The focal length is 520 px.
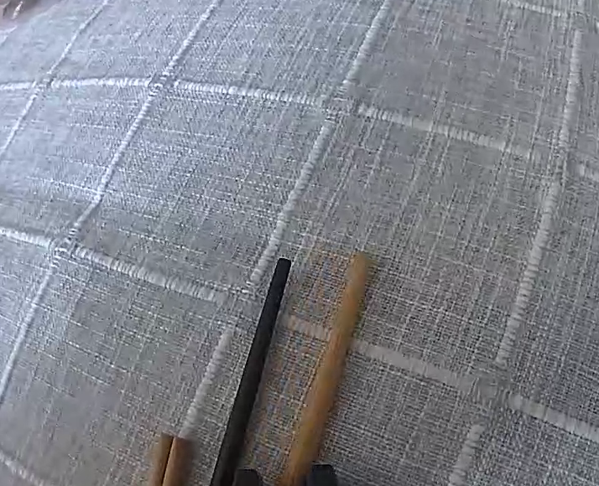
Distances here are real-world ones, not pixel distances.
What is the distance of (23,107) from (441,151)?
0.591ft

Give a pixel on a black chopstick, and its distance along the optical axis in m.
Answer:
(254, 366), 0.131 m

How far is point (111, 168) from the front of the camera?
6.89 inches

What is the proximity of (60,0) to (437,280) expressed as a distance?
9.89 inches

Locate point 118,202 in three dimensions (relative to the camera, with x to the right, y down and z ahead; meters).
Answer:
(-0.060, -0.015, 0.167)

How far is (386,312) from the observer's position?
0.131 metres

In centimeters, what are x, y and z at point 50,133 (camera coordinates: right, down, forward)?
(-10.1, -4.9, 19.3)

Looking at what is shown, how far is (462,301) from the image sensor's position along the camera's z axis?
128 millimetres

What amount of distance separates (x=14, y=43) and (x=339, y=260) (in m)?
0.226

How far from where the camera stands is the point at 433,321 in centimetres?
12.7

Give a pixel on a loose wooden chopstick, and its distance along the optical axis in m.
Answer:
[325, 366], 0.127 m

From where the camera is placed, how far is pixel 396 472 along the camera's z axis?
11.3 centimetres

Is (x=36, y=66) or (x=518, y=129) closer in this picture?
(x=518, y=129)

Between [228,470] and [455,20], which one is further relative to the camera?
[455,20]

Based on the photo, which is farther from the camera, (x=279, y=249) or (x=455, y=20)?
(x=455, y=20)

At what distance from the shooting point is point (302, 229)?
5.78 inches

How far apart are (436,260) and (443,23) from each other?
0.310 feet

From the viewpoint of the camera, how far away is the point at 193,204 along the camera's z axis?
0.159 m

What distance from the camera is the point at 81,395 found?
14.0 centimetres
